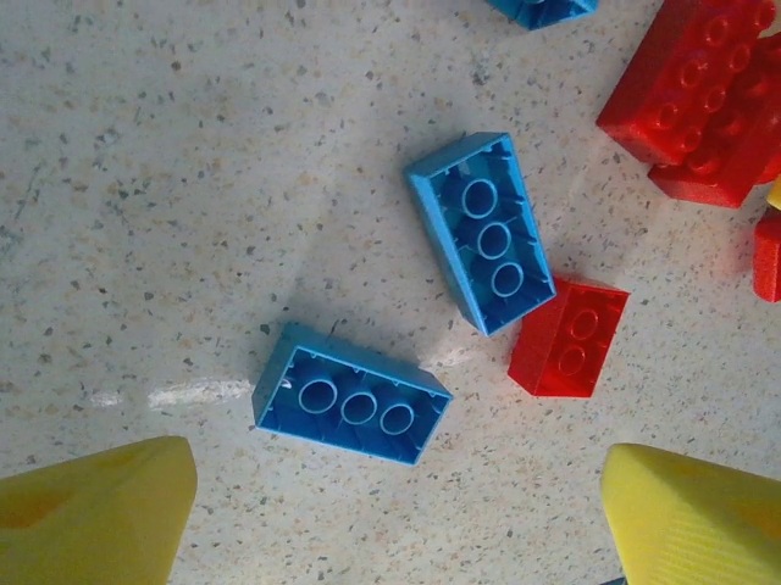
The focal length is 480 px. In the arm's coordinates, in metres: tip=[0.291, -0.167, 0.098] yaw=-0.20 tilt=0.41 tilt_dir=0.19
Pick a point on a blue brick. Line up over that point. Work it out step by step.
Blue brick: pixel (541, 17)
Spot straight below the gripper: (315, 329)
Error right in the picture ≈ 0.081 m
Error up in the picture ≈ 0.099 m
Picture right, in the arm's axes = (cos(yaw), sin(yaw)) = (cos(-0.20), sin(-0.20)) = (0.980, -0.199)
Picture up, in the arm's axes = (-sin(yaw), cos(yaw)) = (0.199, 0.980)
Move = error right · picture right + error up · picture up = 0.081 · (0.980, -0.199) + 0.099 · (0.199, 0.980) = (0.099, 0.081) m
Goal = tip + move = (0.291, -0.167) + (0.099, 0.081) = (0.390, -0.086) m
Length of the move = √(0.099² + 0.081²) = 0.128 m
Lined up before the move (within 0.02 m)? 0.128 ≥ 0.02, so no
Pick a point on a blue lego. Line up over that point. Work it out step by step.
Blue lego: pixel (467, 185)
Spot straight below the gripper: (315, 329)
Error right in the picture ≈ 0.050 m
Error up in the picture ≈ 0.047 m
Picture right, in the arm's axes = (cos(yaw), sin(yaw)) = (cos(-0.20), sin(-0.20)) = (0.980, -0.199)
Picture up, in the arm's axes = (-sin(yaw), cos(yaw)) = (0.199, 0.980)
Move = error right · picture right + error up · picture up = 0.050 · (0.980, -0.199) + 0.047 · (0.199, 0.980) = (0.058, 0.036) m
Goal = tip + move = (0.291, -0.167) + (0.058, 0.036) = (0.349, -0.131) m
Length of the move = √(0.058² + 0.036²) = 0.068 m
Lined up before the move (within 0.02 m)? 0.068 ≥ 0.02, so no
